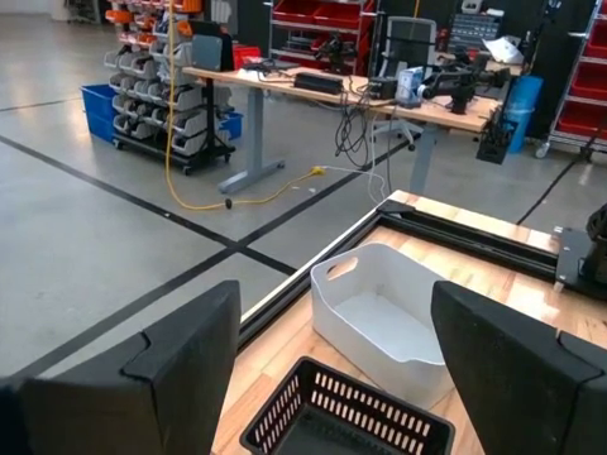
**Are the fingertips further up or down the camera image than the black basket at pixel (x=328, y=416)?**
Up.

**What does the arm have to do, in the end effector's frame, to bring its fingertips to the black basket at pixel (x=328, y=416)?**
Right by 1.6 cm; down by 26.1 cm; forward by 22.7 cm.

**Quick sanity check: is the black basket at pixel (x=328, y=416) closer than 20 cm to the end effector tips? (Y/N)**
N.

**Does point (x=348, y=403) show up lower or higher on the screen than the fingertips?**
Lower.

